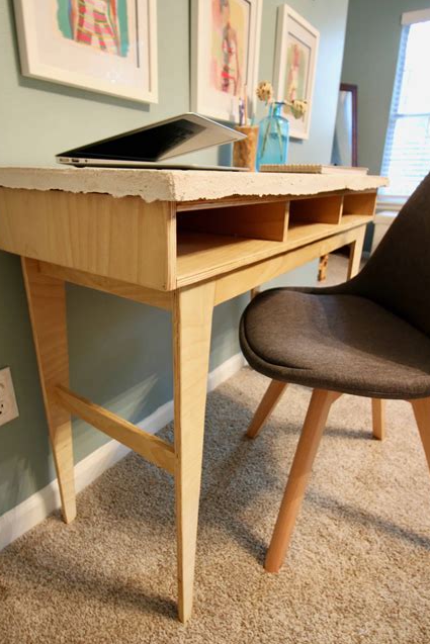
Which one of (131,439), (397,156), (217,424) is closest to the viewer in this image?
(131,439)

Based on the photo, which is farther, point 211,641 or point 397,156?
point 397,156

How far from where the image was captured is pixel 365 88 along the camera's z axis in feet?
10.9

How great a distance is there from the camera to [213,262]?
523 mm

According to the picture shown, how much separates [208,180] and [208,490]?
0.85 metres

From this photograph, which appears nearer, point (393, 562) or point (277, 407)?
point (393, 562)

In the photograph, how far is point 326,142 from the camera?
1900 mm

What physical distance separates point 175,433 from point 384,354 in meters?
0.43

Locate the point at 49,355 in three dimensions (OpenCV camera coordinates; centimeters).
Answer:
(-33, 7, 75)

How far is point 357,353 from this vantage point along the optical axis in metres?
0.71

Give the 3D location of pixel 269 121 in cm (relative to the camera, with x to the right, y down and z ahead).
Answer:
(17, -62, 113)

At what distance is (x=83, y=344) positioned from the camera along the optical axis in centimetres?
89

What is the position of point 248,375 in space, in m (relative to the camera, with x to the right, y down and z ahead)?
(0.14, 0.22, 1.57)

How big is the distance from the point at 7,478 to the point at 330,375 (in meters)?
0.71

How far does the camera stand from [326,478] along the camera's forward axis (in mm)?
1059

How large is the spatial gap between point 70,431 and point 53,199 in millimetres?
542

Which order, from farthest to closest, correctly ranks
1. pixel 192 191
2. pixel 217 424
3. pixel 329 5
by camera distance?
pixel 329 5 > pixel 217 424 > pixel 192 191

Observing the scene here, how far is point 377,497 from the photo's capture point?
1.00m

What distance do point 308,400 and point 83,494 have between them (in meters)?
0.83

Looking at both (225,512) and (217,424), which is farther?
(217,424)

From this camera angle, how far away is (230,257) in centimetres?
55

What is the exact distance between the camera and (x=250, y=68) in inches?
44.9

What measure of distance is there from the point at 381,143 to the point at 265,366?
11.5 ft
